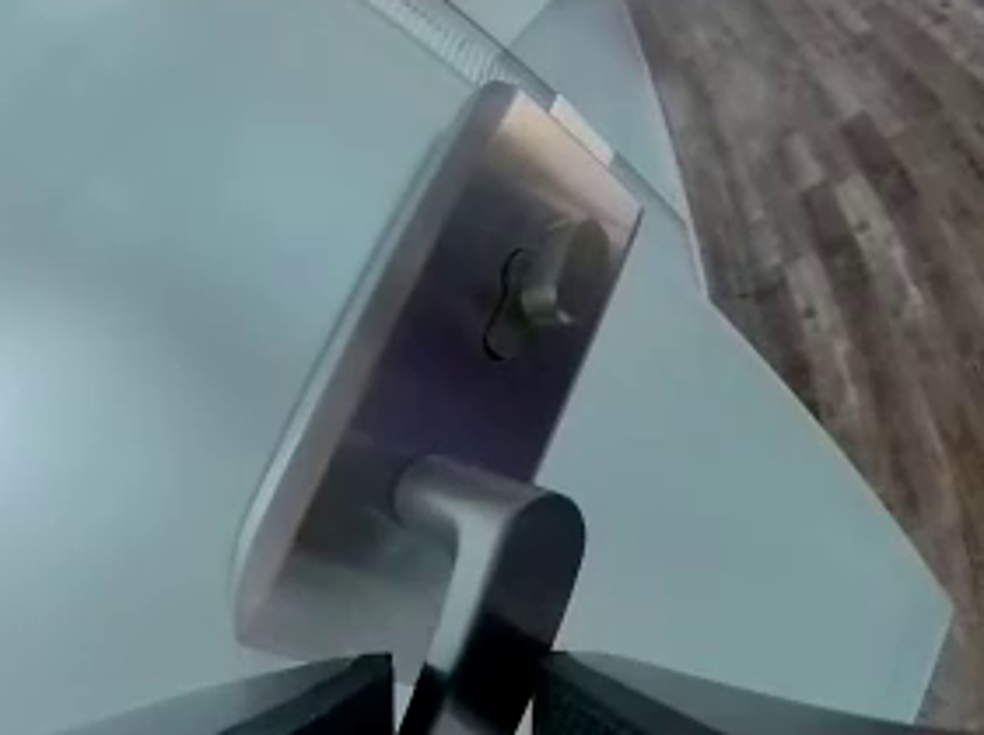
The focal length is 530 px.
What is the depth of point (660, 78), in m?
2.055
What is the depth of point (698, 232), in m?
1.509
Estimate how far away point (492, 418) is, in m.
0.132
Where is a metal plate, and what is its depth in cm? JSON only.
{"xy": [407, 386], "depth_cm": 12.5}
